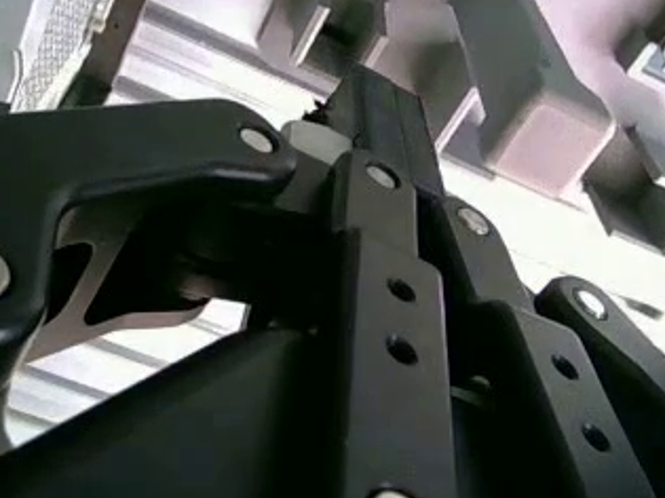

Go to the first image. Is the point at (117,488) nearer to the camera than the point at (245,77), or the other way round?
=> The point at (117,488).
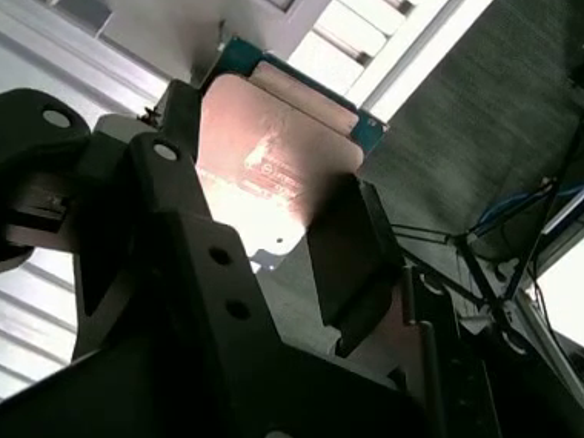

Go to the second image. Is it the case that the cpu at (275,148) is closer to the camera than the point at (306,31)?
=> Yep.
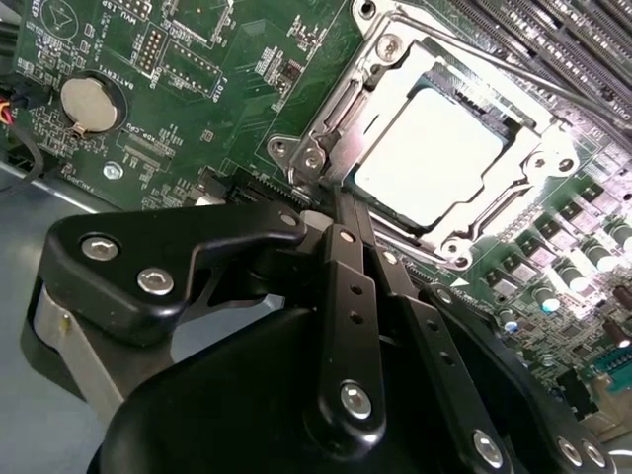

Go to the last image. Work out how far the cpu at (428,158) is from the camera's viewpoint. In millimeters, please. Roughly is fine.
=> Approximately 141 mm.
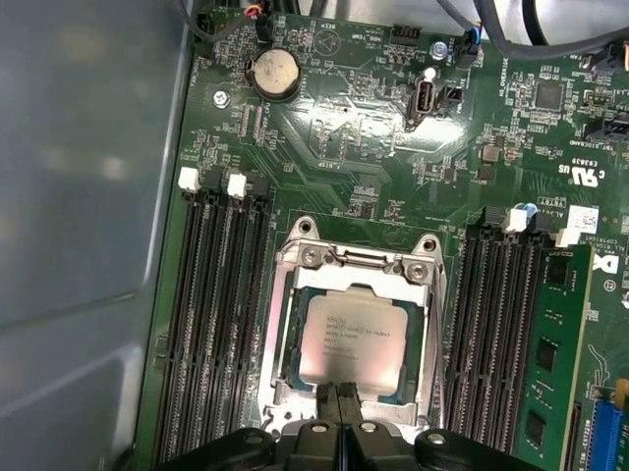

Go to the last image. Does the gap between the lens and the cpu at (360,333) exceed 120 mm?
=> Yep.
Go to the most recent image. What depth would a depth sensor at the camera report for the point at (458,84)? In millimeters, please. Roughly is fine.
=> Approximately 175 mm.
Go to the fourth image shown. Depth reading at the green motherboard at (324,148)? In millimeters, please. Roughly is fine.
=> Approximately 176 mm.
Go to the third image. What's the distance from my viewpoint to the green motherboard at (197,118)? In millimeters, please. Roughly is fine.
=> Approximately 146 mm.
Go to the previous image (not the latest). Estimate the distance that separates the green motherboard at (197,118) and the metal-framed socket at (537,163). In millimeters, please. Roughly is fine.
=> Approximately 127 mm.
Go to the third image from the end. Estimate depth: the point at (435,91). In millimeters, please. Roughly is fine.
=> Approximately 1307 mm.
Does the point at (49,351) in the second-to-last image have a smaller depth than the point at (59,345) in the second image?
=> Yep.
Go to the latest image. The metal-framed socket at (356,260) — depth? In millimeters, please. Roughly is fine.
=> Approximately 168 mm.
